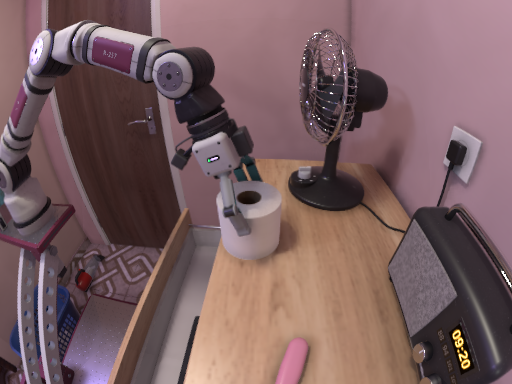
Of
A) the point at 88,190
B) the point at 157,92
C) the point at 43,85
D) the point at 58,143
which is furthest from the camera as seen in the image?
the point at 88,190

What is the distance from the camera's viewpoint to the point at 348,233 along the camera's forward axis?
430 mm

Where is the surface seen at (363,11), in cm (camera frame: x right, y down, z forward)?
(43.8, -73.5, 61.4)

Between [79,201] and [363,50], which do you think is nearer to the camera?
[363,50]

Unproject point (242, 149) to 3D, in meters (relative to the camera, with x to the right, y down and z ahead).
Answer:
(-0.019, -0.060, 0.311)

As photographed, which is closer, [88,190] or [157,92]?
[157,92]

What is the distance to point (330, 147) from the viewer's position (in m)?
0.500

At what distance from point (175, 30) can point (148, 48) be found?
2.755 ft

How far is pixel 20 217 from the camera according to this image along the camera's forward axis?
385 mm

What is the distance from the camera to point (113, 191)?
131.9cm

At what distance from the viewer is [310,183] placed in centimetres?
53.2

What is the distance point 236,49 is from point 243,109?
0.980 ft

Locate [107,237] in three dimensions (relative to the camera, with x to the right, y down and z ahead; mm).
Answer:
(-1277, 391, 1583)

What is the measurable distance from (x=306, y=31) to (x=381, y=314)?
1.070 meters

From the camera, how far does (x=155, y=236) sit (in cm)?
154.1

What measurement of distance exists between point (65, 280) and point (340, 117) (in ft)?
6.761

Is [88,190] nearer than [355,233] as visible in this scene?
No

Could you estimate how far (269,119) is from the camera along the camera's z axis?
3.465ft

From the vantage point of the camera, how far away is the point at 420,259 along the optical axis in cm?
22.6

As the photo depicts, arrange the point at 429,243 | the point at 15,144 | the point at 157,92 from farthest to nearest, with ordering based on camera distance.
the point at 157,92, the point at 15,144, the point at 429,243

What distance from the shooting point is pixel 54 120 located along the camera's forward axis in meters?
0.992

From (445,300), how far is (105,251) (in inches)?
81.97

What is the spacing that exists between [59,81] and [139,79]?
4.385 feet
